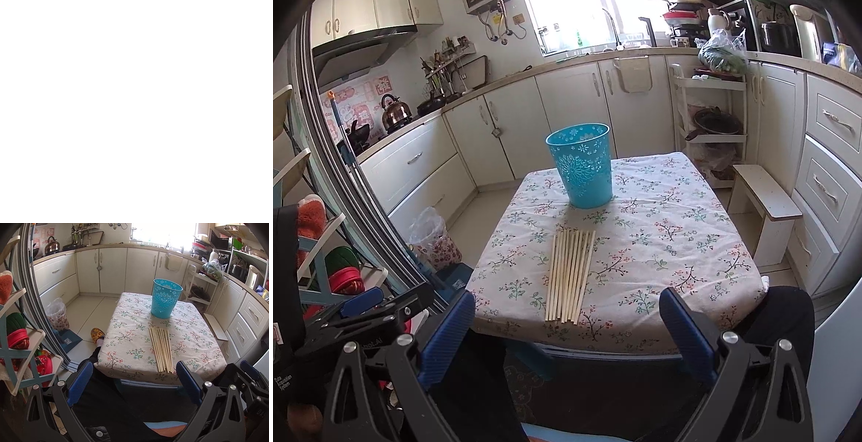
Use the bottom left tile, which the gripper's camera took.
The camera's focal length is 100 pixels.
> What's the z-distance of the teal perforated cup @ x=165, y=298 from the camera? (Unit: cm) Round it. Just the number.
40
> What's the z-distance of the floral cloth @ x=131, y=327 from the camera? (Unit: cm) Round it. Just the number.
41
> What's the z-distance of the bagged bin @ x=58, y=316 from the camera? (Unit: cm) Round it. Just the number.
75
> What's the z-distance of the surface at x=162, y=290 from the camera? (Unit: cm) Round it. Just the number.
38
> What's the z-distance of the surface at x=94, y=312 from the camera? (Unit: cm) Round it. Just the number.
117
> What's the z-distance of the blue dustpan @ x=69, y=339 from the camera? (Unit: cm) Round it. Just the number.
85
